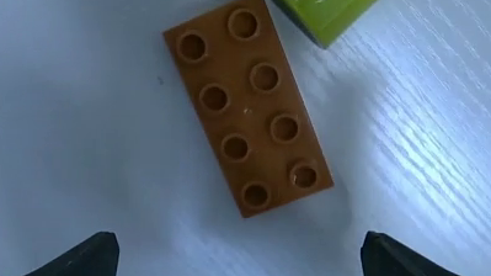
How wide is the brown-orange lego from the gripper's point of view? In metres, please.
0.031 m
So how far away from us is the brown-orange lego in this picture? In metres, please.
0.146 m
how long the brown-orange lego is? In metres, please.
0.062 m
